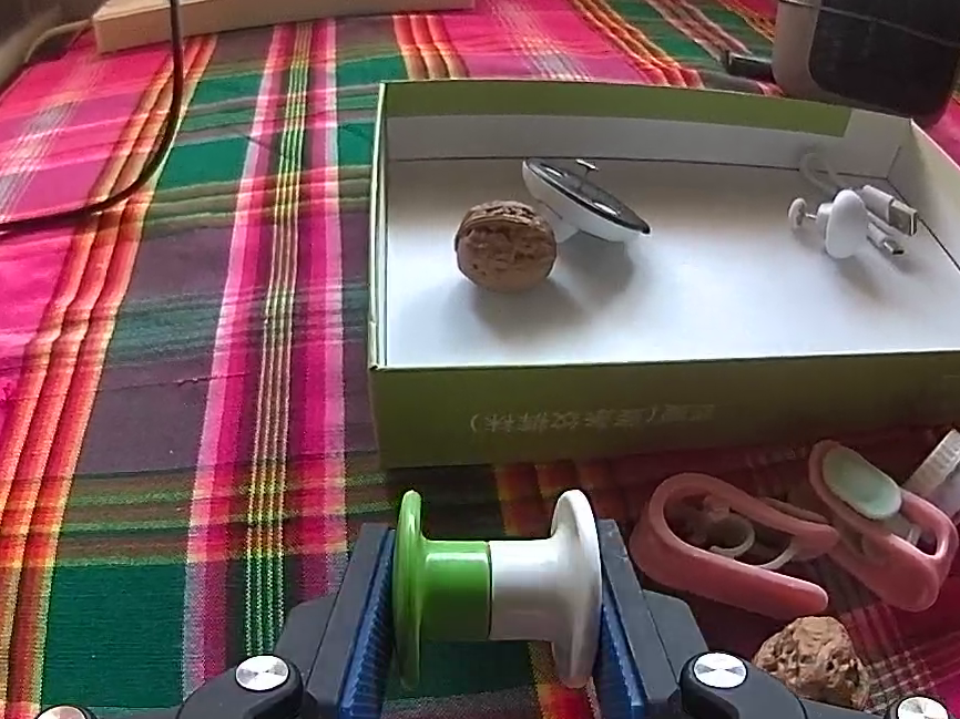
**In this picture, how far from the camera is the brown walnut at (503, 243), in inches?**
7.6in.

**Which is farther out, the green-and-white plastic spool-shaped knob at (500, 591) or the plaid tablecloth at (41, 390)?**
The plaid tablecloth.

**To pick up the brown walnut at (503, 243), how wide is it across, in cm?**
3.0cm.

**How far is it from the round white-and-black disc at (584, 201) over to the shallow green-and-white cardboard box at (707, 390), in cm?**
7.9cm.

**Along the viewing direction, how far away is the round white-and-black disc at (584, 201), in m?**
0.203m.

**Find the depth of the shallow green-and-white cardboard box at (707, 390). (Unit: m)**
0.152m.

